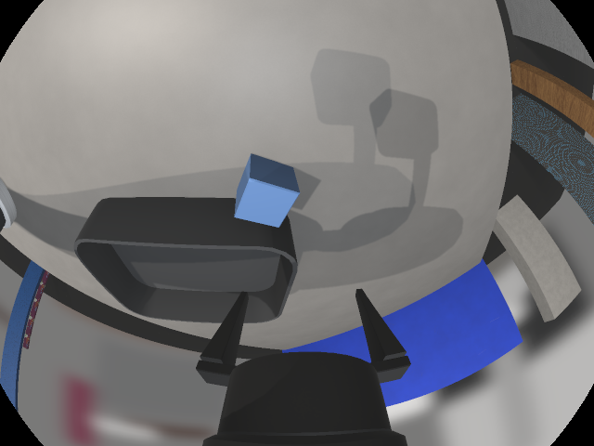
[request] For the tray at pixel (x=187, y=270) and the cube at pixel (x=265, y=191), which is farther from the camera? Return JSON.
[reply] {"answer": "tray"}
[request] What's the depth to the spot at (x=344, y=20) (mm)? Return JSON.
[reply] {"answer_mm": 74}
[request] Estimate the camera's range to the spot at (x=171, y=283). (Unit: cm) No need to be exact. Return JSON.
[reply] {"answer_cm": 22}
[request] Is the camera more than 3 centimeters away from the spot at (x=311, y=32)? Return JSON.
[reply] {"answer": true}
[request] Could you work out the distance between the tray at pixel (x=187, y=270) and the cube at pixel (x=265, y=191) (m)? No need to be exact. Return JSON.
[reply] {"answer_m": 0.15}
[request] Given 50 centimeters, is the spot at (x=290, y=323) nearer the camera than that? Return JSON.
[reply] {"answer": true}
